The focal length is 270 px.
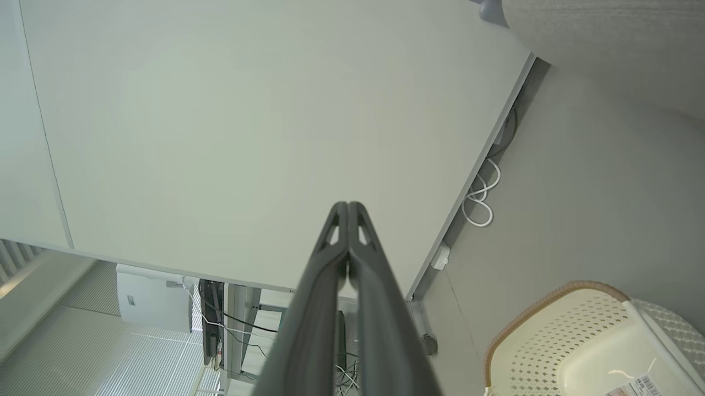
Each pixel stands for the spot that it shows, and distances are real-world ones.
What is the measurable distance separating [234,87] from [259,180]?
0.250 m

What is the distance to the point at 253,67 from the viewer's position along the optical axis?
619mm

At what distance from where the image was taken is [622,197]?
0.446 meters

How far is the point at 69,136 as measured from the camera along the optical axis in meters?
0.670

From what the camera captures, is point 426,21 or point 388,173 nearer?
point 426,21

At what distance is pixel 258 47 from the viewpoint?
0.598 m

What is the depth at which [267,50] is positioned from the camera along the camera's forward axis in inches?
23.72

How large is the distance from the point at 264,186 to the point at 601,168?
0.778 m

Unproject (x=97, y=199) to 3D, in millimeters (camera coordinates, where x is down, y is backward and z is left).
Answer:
(11, -771, 749)

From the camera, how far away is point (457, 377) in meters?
0.768

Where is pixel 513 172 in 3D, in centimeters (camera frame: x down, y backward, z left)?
(-6.3, -71.7, -44.1)

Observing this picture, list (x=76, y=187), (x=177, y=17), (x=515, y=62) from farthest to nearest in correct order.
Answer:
(x=76, y=187), (x=515, y=62), (x=177, y=17)

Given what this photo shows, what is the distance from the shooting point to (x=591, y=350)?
1.403 feet

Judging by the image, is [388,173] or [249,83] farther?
[388,173]

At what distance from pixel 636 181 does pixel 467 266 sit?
1.587ft

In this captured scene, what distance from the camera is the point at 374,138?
715 millimetres

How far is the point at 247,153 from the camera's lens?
2.365 feet

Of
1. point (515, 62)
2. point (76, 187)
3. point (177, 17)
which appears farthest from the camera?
point (76, 187)

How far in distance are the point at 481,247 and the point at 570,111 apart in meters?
0.412

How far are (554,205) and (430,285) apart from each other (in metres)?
0.571

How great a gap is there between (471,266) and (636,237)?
438 millimetres

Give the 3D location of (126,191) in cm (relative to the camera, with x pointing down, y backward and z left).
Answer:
(-1.3, -76.1, 64.9)
